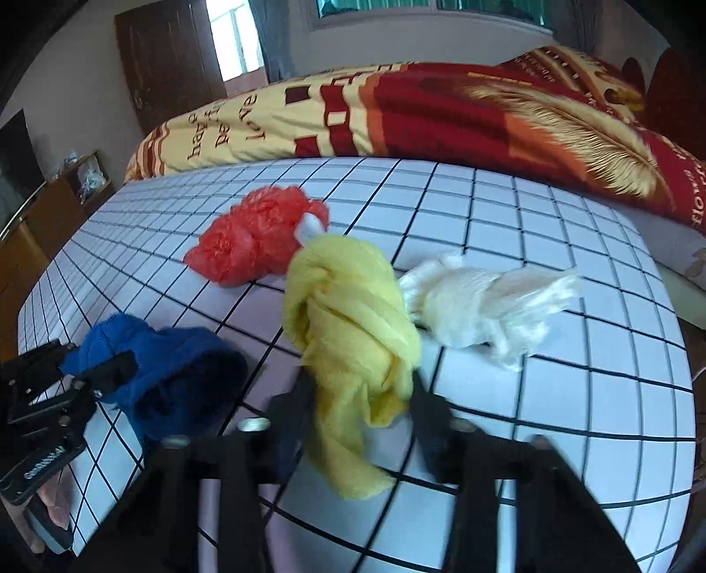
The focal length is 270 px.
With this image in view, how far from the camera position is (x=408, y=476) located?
0.097 metres

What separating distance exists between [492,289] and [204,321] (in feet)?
0.588

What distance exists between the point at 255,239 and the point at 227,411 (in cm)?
10.8

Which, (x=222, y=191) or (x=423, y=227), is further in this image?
(x=222, y=191)

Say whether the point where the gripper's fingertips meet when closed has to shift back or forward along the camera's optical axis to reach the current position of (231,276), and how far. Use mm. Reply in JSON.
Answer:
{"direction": "forward", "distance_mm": 39}

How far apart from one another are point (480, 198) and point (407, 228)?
3.51 inches

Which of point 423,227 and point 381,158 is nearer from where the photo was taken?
point 423,227

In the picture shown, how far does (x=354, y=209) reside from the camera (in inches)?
9.09

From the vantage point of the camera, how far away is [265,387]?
0.135 meters

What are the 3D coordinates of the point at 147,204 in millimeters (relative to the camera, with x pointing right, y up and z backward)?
(-392, 187, -372)

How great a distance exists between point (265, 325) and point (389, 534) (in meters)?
0.135

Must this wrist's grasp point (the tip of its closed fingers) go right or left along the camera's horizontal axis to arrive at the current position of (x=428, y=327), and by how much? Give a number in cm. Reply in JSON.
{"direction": "right", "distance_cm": 3.7}

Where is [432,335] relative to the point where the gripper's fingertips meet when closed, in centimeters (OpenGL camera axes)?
(4.0, 2.0, -0.9)

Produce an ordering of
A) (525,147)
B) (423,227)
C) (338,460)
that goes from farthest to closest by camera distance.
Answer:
(525,147) > (423,227) > (338,460)

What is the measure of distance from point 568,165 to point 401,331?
1.030 feet

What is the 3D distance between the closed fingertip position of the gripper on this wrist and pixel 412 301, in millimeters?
49

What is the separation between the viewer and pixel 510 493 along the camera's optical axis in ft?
0.272

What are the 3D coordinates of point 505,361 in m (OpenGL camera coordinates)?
(0.070, -0.027, -0.110)

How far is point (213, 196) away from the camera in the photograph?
1.029 feet

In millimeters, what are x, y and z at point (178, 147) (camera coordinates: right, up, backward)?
(-407, 360, -445)

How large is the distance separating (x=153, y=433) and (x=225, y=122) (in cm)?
50.6

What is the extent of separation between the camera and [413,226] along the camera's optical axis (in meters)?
0.204

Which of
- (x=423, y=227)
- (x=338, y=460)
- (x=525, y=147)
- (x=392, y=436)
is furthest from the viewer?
(x=525, y=147)

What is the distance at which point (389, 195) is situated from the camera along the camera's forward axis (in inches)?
9.44

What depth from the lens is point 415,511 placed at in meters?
0.086

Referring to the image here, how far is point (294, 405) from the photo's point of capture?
8.4 cm

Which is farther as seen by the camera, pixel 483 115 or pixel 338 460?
pixel 483 115
